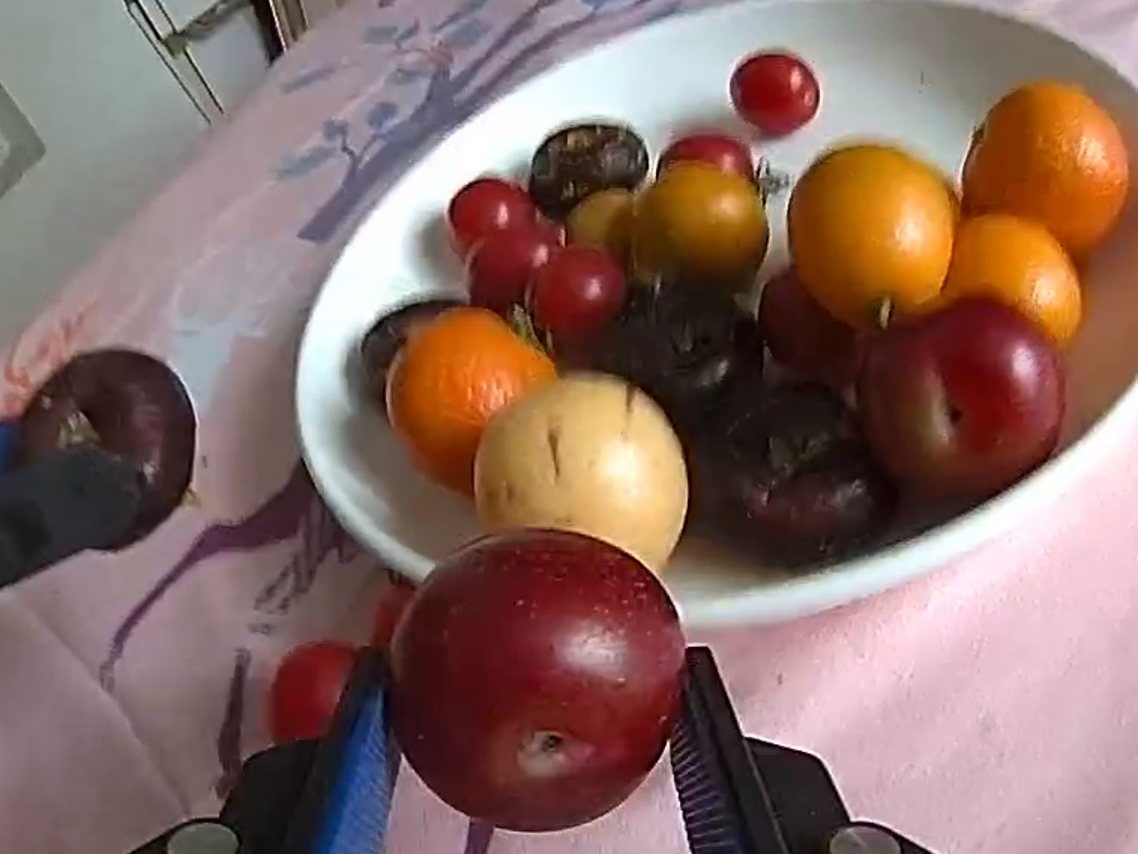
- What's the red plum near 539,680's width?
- approx. 3.6 centimeters
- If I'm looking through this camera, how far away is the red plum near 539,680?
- approx. 10.1 centimeters
